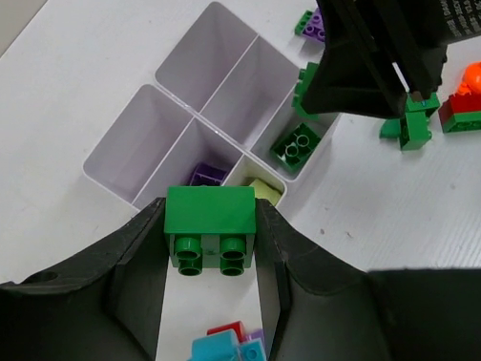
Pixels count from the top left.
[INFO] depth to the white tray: 349 millimeters.
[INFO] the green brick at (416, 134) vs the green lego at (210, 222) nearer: The green lego.
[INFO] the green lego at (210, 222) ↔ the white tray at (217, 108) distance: 233 millimeters.
